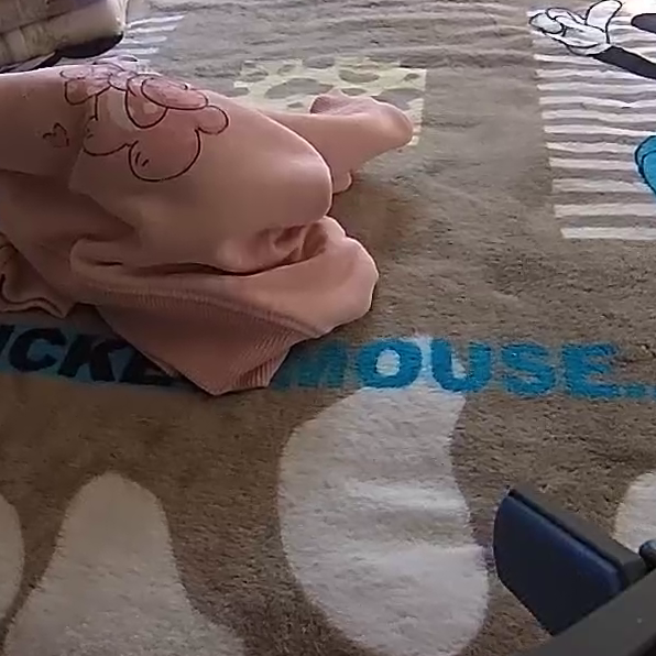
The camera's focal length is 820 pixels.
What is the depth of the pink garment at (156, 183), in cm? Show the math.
Physical size ≈ 12.0 cm
Edge pixels: (133, 344), (172, 79)
Size in pixels = √((172 − 133)² + (344 − 79)²) = 268 px
Depth = focal length × physical size / size in pixels = 820 × 12.0 / 268 = 36.7 cm
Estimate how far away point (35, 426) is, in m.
0.349
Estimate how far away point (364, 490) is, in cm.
29.9
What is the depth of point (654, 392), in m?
0.306
